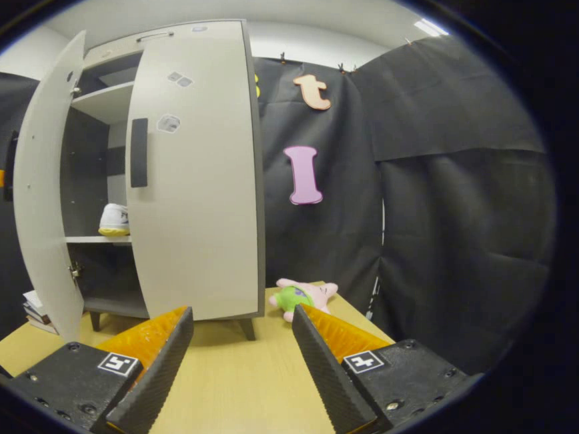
**Question:** Looking at this photo, would you say the point at (153, 139) is nearer to the camera than the point at (309, 272)? Answer yes or no.
**Answer:** yes

**Question:** The point at (335, 154) closer than 32 inches to the lens? Answer yes or no.
**Answer:** no

**Question:** Out of the point at (311, 219) and the point at (96, 243), which one is the farther away? Tell me briefly.
**Answer:** The point at (311, 219) is farther.

**Question:** Length of the straight line joining the point at (96, 243) and the point at (305, 163)? Tell me briefly.
**Answer:** It comes to 36.4 inches.

**Question:** Measure the straight-line distance from the point at (153, 139) to the point at (335, 154). Tell me briefly.
**Answer:** Just about 35.3 inches.

